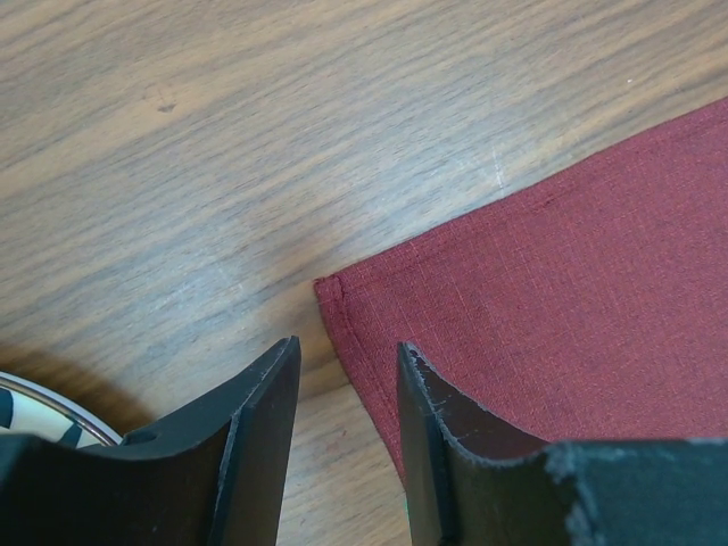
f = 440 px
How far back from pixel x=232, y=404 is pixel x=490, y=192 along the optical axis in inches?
4.0

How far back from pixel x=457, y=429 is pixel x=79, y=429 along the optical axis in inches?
3.3

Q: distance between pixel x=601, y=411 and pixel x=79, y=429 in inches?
8.6

